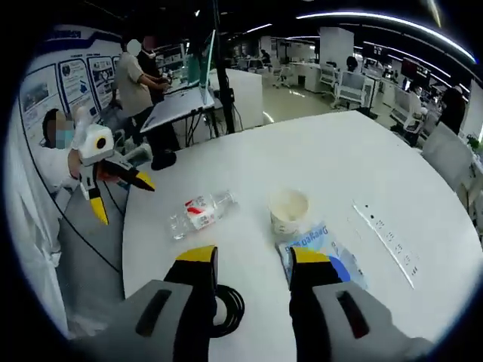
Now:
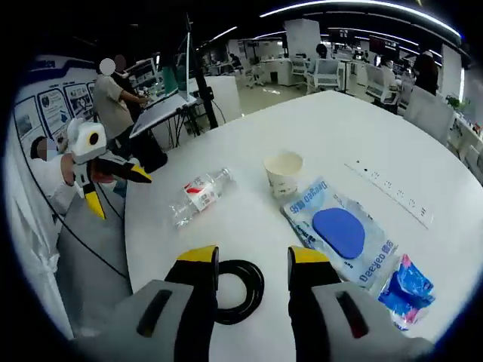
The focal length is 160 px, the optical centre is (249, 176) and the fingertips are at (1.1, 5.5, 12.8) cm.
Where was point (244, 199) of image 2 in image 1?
[244, 226]
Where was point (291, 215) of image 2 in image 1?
[285, 255]
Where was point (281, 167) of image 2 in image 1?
[285, 206]
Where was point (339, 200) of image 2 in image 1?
[335, 249]
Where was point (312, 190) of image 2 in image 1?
[312, 234]
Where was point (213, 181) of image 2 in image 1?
[216, 205]
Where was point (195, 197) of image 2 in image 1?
[194, 217]
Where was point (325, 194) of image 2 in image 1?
[324, 239]
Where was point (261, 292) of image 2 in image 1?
[239, 317]
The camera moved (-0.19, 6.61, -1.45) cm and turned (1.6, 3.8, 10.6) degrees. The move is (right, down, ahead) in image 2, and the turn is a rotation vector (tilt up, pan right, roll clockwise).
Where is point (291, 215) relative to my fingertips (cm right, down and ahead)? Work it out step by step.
Match in image 1: (285, 255)
Lens distortion: too large to triangulate
Depth ~ 26.9 cm
Right of the camera ~ 7.4 cm
Down from the camera ~ 6.9 cm
Offset = (right, down, depth) - fingertips = (7.4, 6.9, 26.9) - (1.1, 5.5, 12.8) = (6.3, 1.4, 14.1) cm
Is that point where the fingertips would close? no
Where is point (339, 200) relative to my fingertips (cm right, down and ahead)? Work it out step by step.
Match in image 1: (335, 249)
Lens distortion: too large to triangulate
Depth ~ 26.4 cm
Right of the camera ~ 16.9 cm
Down from the camera ~ 4.7 cm
Offset = (right, down, depth) - fingertips = (16.9, 4.7, 26.4) - (1.1, 5.5, 12.8) = (15.8, -0.8, 13.6) cm
Is that point where the fingertips would close? no
